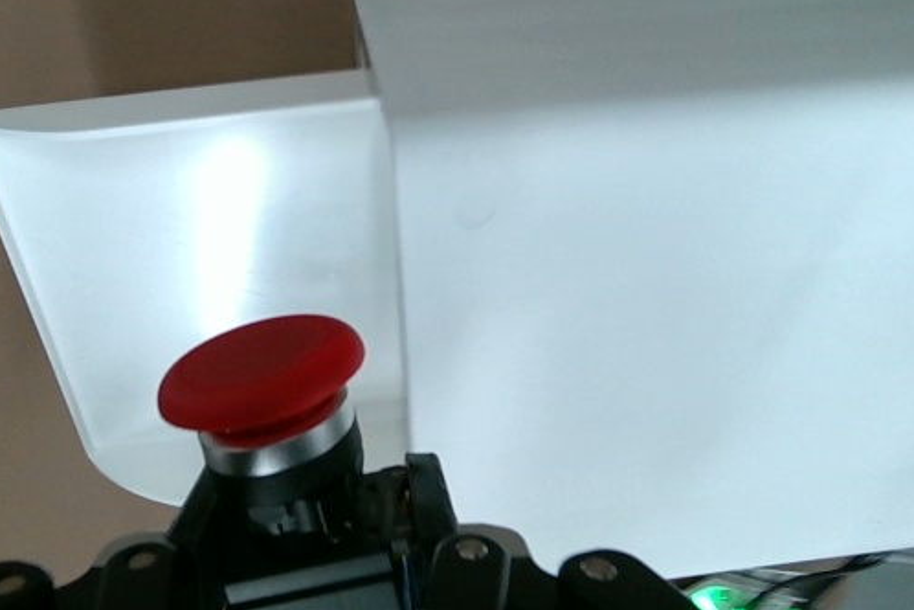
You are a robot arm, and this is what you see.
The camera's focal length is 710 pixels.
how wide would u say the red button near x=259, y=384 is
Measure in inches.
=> 1.5 in
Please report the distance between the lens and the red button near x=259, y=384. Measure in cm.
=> 12.2 cm
